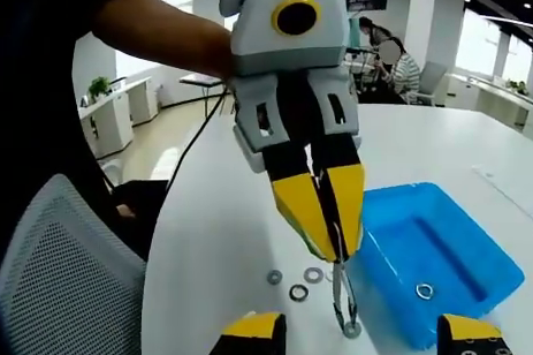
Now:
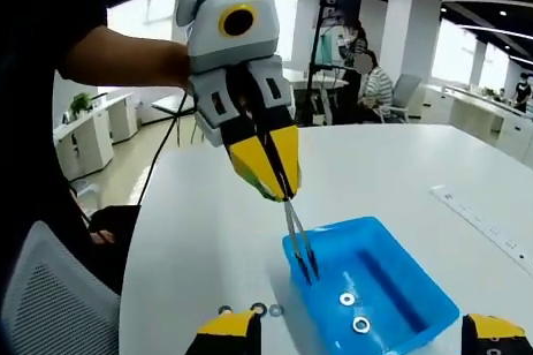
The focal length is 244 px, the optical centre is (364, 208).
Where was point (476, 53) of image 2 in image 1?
[499, 45]
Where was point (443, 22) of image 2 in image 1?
[467, 12]
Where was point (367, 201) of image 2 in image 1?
[414, 173]
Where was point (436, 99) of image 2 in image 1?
[461, 89]
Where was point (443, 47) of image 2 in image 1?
[467, 37]
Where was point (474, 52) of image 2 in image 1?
[498, 43]
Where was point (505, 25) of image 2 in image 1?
[530, 18]
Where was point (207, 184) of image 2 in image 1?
hidden
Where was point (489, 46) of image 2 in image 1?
[513, 38]
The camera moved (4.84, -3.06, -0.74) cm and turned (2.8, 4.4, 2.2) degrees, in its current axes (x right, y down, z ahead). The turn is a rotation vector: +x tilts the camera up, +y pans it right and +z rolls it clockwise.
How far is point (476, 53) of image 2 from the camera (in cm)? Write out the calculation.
Same point in image 1: (499, 45)
Lens distortion: too large to triangulate
Depth ~ 462.6 cm
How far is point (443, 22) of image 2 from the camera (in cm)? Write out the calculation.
Same point in image 1: (467, 12)
Lens distortion: too large to triangulate
Depth ~ 386.3 cm
